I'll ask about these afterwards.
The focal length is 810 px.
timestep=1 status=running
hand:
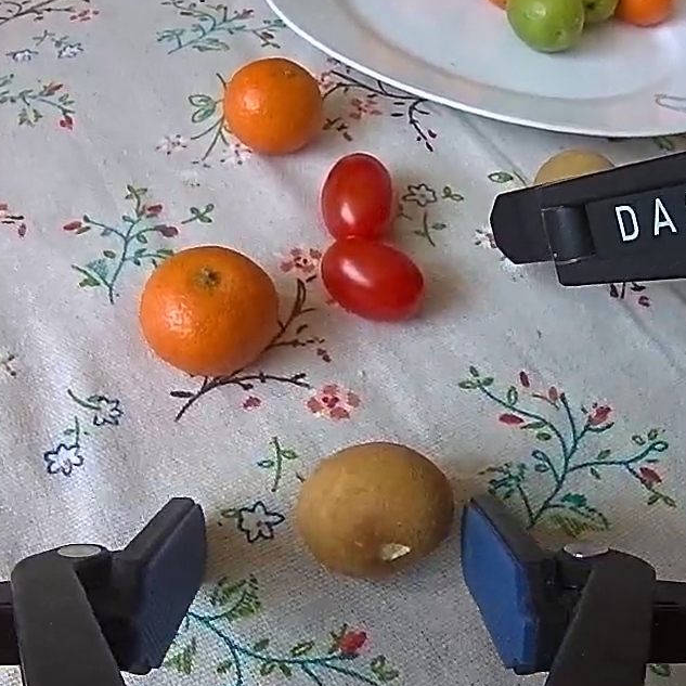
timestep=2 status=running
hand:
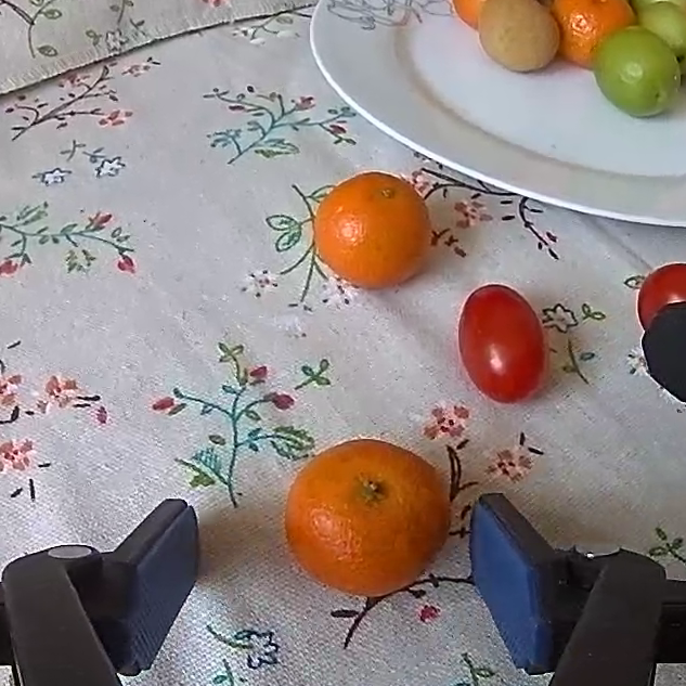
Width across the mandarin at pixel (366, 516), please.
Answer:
About 1.2 inches.
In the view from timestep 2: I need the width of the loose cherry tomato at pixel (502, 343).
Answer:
Best guess: 0.8 inches.
